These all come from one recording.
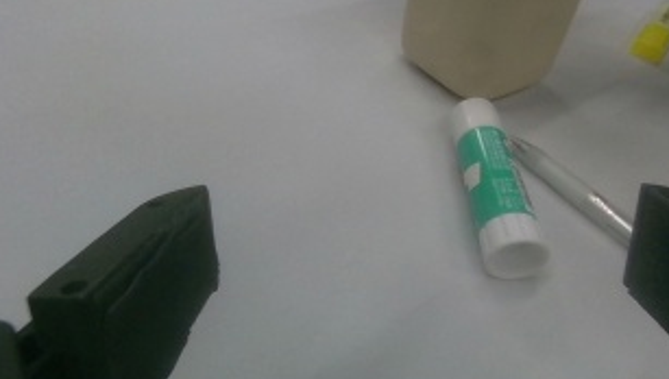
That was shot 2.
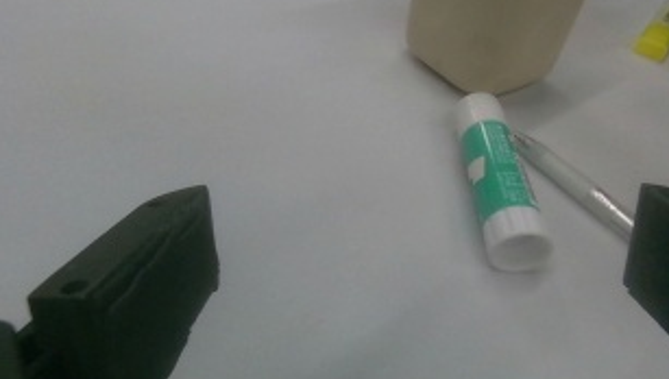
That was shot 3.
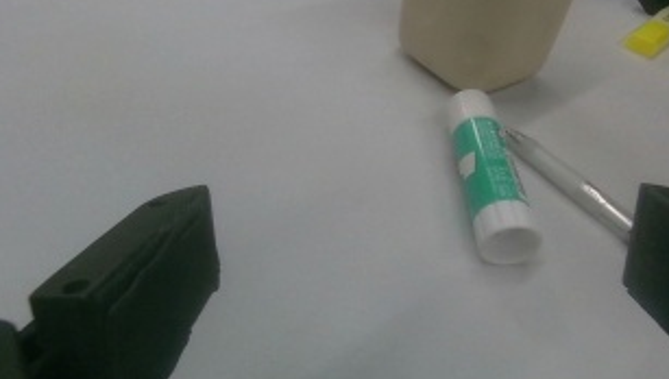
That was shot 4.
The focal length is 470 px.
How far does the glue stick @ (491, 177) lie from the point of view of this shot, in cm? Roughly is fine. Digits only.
20
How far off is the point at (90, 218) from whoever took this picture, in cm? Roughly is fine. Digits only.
20
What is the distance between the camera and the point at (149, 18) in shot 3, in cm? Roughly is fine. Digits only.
31
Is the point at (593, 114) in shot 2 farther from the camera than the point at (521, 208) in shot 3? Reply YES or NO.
YES.
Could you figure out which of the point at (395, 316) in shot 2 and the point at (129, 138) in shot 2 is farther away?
point at (129, 138) in shot 2
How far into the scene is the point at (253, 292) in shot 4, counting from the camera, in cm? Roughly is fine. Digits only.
18
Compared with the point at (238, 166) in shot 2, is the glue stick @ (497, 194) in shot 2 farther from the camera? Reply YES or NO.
NO.
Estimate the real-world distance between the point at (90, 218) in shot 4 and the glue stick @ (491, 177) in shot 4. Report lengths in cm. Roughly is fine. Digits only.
16
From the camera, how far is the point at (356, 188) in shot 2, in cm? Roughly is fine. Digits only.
22
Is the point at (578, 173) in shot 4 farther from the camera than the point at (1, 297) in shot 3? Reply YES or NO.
YES.
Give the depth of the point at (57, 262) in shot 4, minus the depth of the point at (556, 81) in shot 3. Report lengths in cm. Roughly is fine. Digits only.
-12
